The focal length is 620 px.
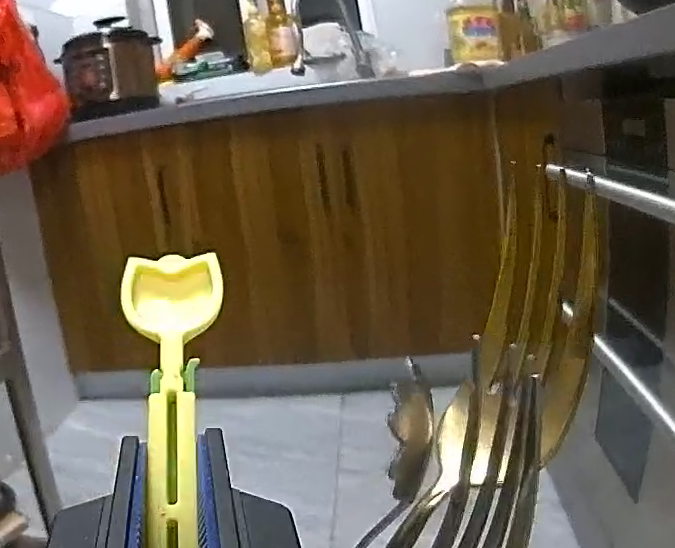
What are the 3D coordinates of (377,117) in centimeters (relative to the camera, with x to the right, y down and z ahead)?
(10.8, -37.3, 145.3)

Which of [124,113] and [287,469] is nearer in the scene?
[287,469]

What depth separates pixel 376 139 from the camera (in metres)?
1.47

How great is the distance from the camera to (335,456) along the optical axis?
1.33m

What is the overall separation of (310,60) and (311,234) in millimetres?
652

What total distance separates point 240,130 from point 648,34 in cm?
108.0

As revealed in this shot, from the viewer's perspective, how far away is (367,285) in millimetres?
1555

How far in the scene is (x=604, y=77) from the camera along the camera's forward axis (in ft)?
2.49

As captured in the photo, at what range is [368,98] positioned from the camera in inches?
56.76

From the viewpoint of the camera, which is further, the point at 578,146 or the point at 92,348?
the point at 92,348

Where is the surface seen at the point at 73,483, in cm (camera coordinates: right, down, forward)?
(-58.3, 48.1, 124.3)

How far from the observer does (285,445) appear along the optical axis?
1.40m

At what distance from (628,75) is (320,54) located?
131.9 cm

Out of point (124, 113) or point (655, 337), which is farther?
point (124, 113)

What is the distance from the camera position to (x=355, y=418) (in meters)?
1.50

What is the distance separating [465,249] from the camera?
152.5cm

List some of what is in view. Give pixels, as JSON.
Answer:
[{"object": "yellow plastic utensil", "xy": [171, 365]}]

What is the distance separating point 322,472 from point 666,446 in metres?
0.80
